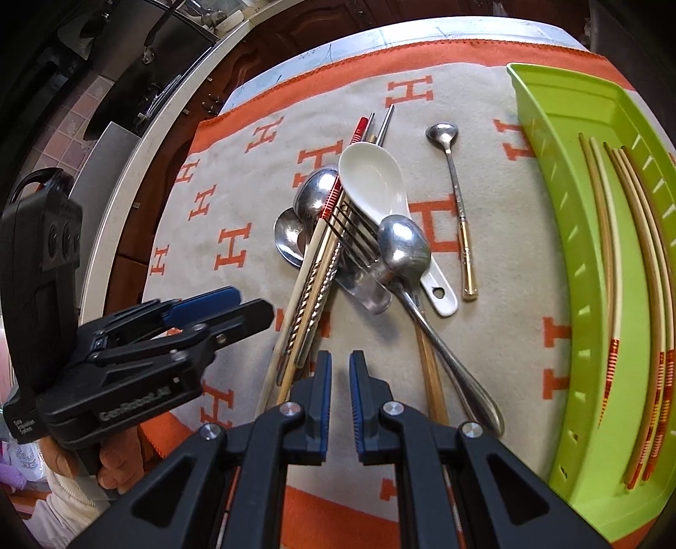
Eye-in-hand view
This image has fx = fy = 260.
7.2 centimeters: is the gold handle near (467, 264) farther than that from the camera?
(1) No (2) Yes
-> 2
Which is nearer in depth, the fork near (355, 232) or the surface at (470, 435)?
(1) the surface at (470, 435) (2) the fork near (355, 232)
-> 1
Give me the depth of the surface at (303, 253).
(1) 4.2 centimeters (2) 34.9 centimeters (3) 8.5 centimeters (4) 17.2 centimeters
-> 4
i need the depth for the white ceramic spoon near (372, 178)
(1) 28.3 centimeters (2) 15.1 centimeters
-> 2
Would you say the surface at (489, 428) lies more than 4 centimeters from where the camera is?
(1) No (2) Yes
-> 2
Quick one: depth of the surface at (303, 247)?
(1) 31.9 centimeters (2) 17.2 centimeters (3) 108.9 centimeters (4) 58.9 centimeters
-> 2
